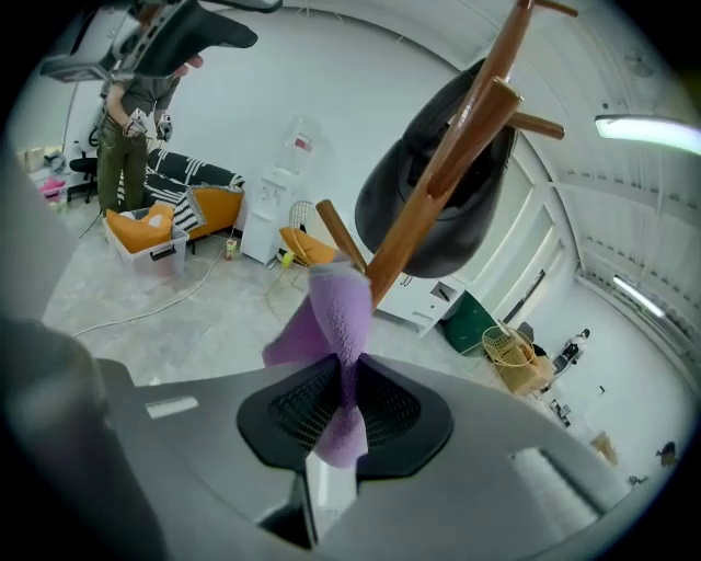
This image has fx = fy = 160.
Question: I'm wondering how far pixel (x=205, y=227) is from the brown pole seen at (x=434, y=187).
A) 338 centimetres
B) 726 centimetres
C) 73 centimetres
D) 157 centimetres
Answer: D

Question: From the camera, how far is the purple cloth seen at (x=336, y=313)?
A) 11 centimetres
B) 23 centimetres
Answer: A

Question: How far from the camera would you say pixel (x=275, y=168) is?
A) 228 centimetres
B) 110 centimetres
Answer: B

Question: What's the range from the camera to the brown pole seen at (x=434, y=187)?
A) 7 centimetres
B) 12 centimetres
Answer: B

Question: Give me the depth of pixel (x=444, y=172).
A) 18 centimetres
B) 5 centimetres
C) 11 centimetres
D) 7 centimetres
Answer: C

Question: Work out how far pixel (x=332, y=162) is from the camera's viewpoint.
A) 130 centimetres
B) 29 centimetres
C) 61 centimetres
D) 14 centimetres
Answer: A

